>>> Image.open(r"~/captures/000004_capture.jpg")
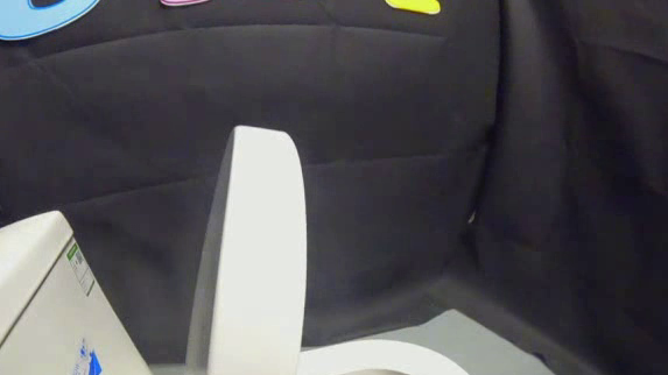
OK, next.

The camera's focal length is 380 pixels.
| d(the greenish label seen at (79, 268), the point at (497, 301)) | 47.7 inches |
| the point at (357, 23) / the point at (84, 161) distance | 27.2 inches |
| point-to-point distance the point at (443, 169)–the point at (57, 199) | 38.3 inches |
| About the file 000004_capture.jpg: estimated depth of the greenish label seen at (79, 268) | 14.5 inches |
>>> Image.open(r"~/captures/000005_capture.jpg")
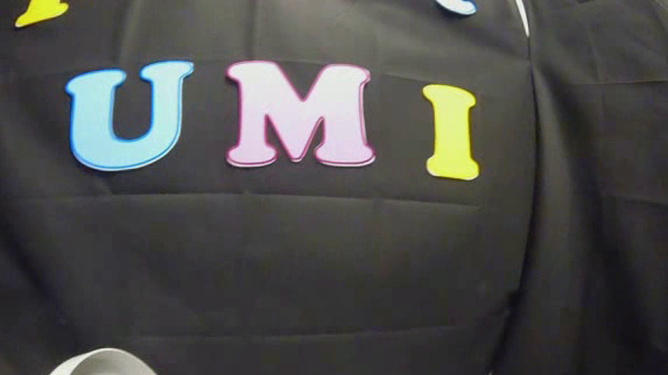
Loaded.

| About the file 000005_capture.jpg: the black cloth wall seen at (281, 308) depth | 33.7 inches |
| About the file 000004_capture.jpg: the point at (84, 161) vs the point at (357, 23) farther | The point at (357, 23) |
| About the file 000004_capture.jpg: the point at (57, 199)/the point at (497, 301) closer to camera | The point at (57, 199) |
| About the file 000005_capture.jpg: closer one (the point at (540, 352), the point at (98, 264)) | The point at (98, 264) |
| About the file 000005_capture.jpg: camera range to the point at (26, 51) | 30.5 inches |
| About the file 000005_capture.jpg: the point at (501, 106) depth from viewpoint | 41.8 inches |
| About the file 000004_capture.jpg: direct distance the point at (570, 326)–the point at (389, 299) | 23.6 inches |
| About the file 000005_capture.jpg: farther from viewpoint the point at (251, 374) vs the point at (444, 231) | The point at (444, 231) |
